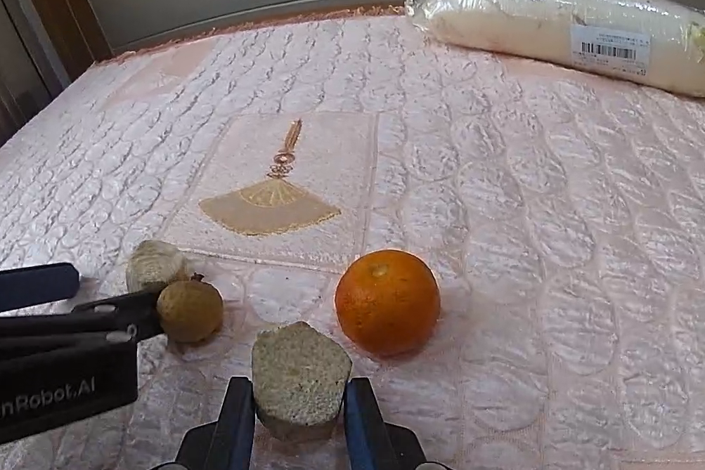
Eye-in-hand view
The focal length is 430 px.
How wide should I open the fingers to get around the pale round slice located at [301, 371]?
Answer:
2.6 cm
